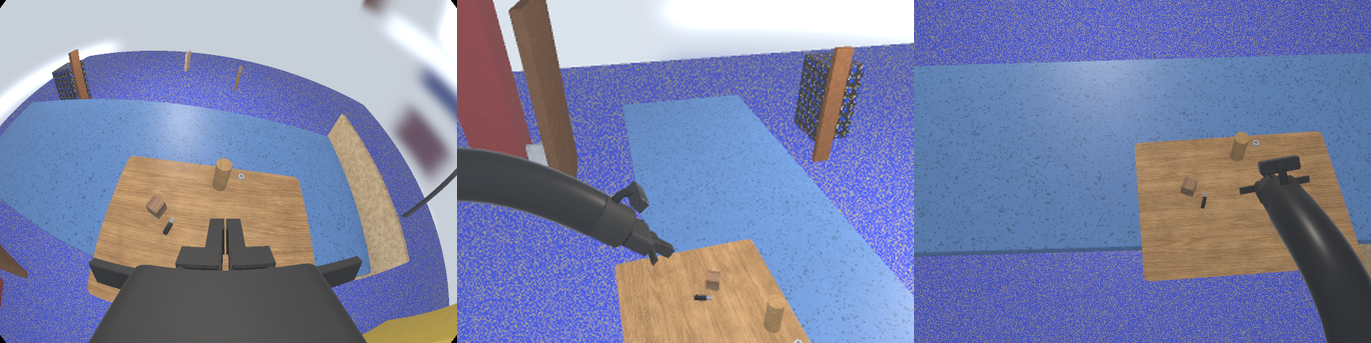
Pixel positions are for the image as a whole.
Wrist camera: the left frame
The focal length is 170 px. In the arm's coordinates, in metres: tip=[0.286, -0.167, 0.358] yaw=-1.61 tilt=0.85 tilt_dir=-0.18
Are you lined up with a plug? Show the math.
Plug: pixel (168, 226)
Spot straight below the gripper: (204, 271)
Offset right in the picture ≈ -0.086 m
Offset up in the picture ≈ 0.093 m
Picture right, in the arm's axes = (cos(yaw), sin(yaw)) = (cos(-1.61), sin(-1.61)) = (-0.039, -0.999)
Picture up, in the arm's axes = (-sin(yaw), cos(yaw)) = (0.999, -0.039)
Move = offset right × picture right + offset up × picture up = -0.086 × (-0.039, -0.999) + 0.093 × (0.999, -0.039) = (0.096, 0.082) m
New position = tip + move = (0.286, -0.167) + (0.096, 0.082) = (0.382, -0.085) m
Length of the move = √(0.096² + 0.082²) = 0.126 m
Lined up (within 0.02 m)? 0.126 ≥ 0.02, so no
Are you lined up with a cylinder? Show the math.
Cylinder: pixel (222, 174)
Spot straight below the gripper: (204, 271)
Offset right in the picture ≈ 0.027 m
Offset up in the picture ≈ 0.209 m
Picture right, in the arm's axes = (cos(yaw), sin(yaw)) = (cos(-1.61), sin(-1.61)) = (-0.039, -0.999)
Picture up, in the arm's axes = (-sin(yaw), cos(yaw)) = (0.999, -0.039)
Move = offset right × picture right + offset up × picture up = 0.027 × (-0.039, -0.999) + 0.209 × (0.999, -0.039) = (0.208, -0.035) m
New position = tip + move = (0.286, -0.167) + (0.208, -0.035) = (0.494, -0.202) m
Length of the move = √(0.208² + (-0.035)²) = 0.211 m
Lined up (within 0.02 m)? 0.211 ≥ 0.02, so no
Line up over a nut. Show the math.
Nut: pixel (241, 178)
Spot straight below the gripper: (204, 271)
Offset right in the picture ≈ 0.090 m
Offset up in the picture ≈ 0.253 m
Picture right, in the arm's axes = (cos(yaw), sin(yaw)) = (cos(-1.61), sin(-1.61)) = (-0.039, -0.999)
Picture up, in the arm's axes = (-sin(yaw), cos(yaw)) = (0.999, -0.039)
Move = offset right × picture right + offset up × picture up = 0.090 × (-0.039, -0.999) + 0.253 × (0.999, -0.039) = (0.249, -0.100) m
New position = tip + move = (0.286, -0.167) + (0.249, -0.100) = (0.535, -0.267) m
Length of the move = √(0.249² + (-0.100)²) = 0.268 m
Lined up before moving (within 0.02 m)? 0.268 ≥ 0.02, so no
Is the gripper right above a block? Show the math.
Block: pixel (156, 207)
Spot straight below the gripper: (204, 271)
Offset right in the picture ≈ -0.117 m
Offset up in the picture ≈ 0.129 m
Picture right, in the arm's axes = (cos(yaw), sin(yaw)) = (cos(-1.61), sin(-1.61)) = (-0.039, -0.999)
Picture up, in the arm's axes = (-sin(yaw), cos(yaw)) = (0.999, -0.039)
Move = offset right × picture right + offset up × picture up = -0.117 × (-0.039, -0.999) + 0.129 × (0.999, -0.039) = (0.133, 0.112) m
New position = tip + move = (0.286, -0.167) + (0.133, 0.112) = (0.419, -0.055) m
Length of the move = √(0.133² + 0.112²) = 0.174 m
Lined up (within 0.02 m)? 0.174 ≥ 0.02, so no
